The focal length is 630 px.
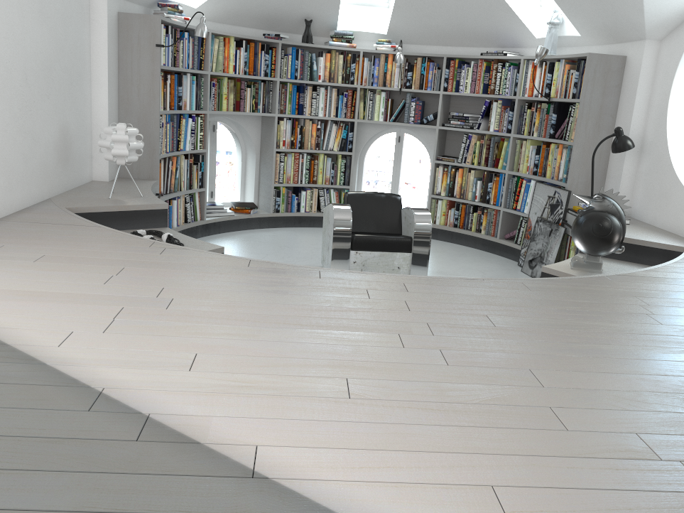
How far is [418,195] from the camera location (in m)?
32.4

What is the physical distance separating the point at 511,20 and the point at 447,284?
4.32m

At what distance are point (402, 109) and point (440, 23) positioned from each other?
1014 mm

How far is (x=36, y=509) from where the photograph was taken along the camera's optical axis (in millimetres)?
1242

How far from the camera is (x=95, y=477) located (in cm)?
135

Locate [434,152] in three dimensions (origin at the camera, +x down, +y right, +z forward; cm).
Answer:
(-117, 104, 707)

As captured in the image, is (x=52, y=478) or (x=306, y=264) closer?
(x=52, y=478)

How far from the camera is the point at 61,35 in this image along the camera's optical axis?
4.31 m

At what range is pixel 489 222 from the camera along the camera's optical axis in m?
6.84

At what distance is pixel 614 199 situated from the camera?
4.09 m

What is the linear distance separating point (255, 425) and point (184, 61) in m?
4.90

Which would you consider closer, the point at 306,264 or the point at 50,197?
the point at 50,197

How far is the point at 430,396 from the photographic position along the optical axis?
6.06ft

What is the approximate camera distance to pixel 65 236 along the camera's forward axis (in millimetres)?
3329

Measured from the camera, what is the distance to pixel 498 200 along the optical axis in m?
6.70

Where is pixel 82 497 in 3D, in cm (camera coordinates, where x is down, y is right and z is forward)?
(49, -53, 129)

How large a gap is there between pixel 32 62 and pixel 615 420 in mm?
3801

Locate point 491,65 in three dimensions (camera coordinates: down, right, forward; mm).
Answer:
(-2014, 1577, 6579)

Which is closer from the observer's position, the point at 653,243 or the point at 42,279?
the point at 42,279

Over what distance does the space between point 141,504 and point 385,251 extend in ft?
13.1

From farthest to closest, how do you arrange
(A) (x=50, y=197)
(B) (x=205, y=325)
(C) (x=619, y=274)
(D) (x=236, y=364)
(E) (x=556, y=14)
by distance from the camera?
(E) (x=556, y=14)
(A) (x=50, y=197)
(C) (x=619, y=274)
(B) (x=205, y=325)
(D) (x=236, y=364)

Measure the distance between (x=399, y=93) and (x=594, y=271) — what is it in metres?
3.91

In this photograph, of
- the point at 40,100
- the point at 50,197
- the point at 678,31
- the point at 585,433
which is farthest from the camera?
the point at 678,31
